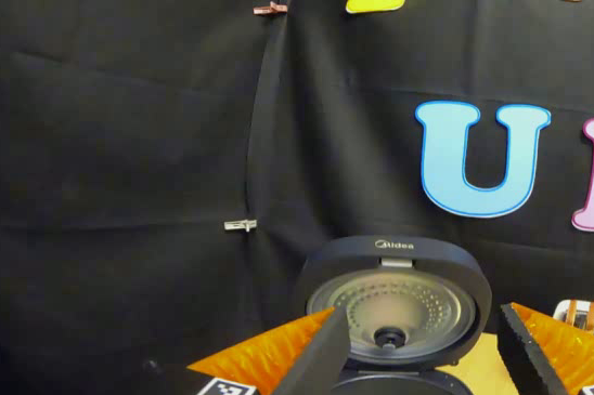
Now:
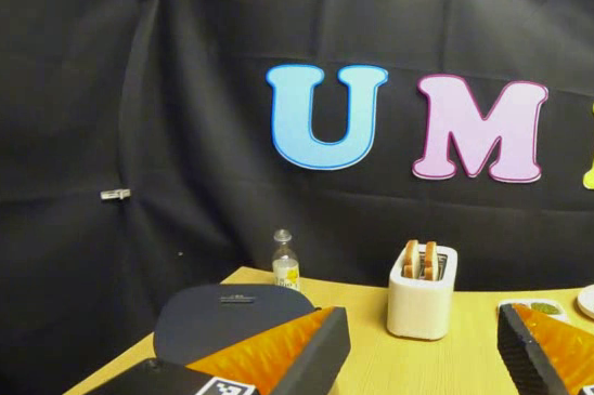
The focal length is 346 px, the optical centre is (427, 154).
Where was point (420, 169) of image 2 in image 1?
[580, 220]
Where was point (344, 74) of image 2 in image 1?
[502, 114]
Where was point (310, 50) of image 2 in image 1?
[463, 84]
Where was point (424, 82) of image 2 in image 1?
[590, 126]
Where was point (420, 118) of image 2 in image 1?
[584, 165]
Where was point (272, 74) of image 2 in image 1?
[422, 110]
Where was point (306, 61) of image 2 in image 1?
[459, 97]
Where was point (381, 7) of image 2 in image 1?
[537, 37]
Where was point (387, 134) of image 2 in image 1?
[548, 182]
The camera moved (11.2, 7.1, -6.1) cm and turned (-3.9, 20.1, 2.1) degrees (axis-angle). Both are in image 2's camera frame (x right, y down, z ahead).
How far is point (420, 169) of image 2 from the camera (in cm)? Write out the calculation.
Match in image 1: (580, 220)
Lens distortion: too large to triangulate
Depth by eye ≈ 91.6 cm
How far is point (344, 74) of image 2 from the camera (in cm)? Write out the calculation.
Match in image 1: (502, 114)
Lens distortion: too large to triangulate
Depth by eye ≈ 88.6 cm
